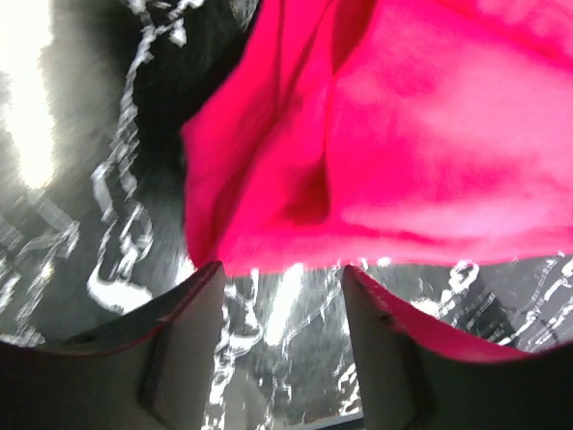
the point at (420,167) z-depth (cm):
15.8
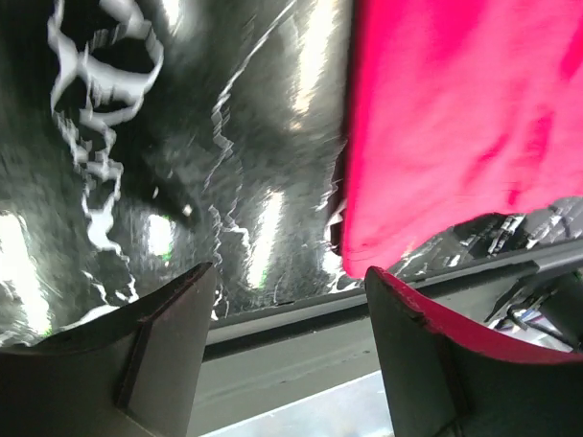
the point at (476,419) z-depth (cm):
6.1
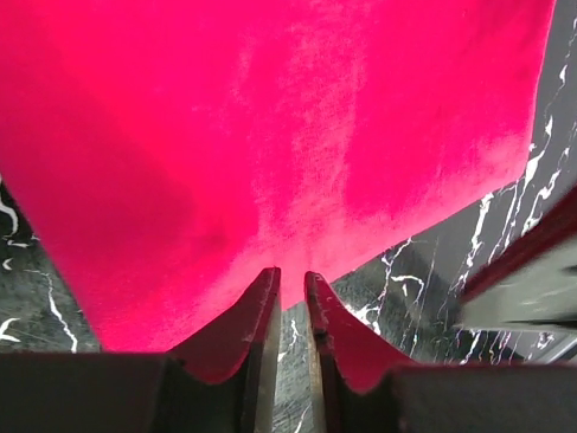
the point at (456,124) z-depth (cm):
20.6
